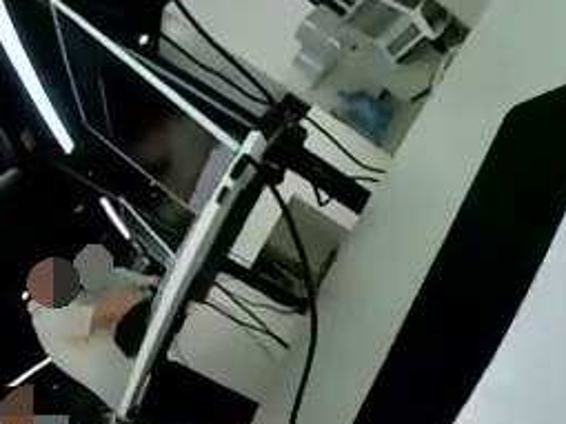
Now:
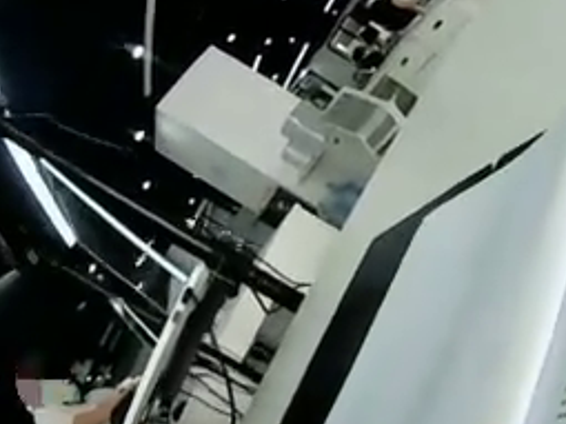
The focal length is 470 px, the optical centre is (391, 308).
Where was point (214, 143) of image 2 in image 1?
[221, 47]
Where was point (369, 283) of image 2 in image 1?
[499, 162]
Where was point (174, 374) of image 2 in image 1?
[203, 274]
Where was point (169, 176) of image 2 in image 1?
hidden
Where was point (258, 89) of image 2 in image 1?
out of view
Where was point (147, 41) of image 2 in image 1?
out of view
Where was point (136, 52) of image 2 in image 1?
out of view
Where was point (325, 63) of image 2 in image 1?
out of view
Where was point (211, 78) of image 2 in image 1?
out of view
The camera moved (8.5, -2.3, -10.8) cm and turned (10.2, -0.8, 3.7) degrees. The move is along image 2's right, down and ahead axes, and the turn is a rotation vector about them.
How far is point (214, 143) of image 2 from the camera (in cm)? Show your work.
In image 1: (221, 47)
Lens distortion: too large to triangulate
Depth ≈ 408.6 cm
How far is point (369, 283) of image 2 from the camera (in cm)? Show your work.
In image 1: (499, 162)
Lens distortion: too large to triangulate
Depth ≈ 39.5 cm
